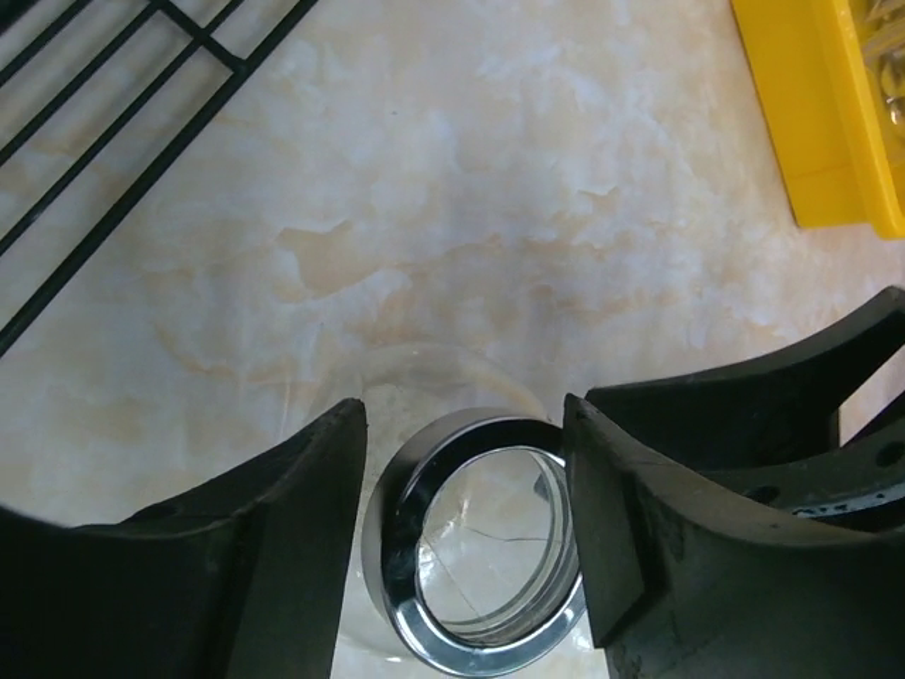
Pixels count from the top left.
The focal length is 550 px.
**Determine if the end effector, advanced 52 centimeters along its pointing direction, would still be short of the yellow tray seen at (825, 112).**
no

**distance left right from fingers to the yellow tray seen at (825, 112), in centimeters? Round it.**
20 to the right

